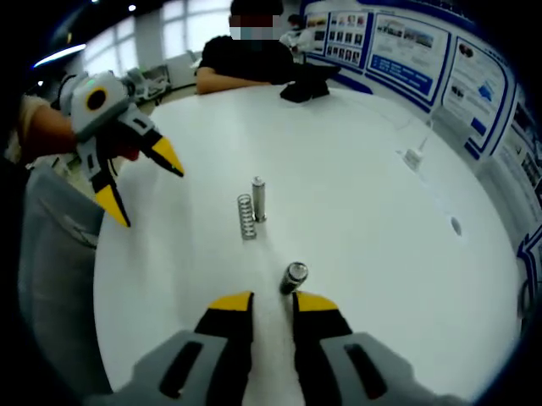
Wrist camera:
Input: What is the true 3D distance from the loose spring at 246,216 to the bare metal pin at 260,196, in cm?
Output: 4cm
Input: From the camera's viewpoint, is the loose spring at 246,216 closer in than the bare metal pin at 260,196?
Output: no
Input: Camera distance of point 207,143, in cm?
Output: 29cm
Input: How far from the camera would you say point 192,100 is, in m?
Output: 0.46m
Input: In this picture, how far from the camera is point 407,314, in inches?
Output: 5in
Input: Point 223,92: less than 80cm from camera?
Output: yes
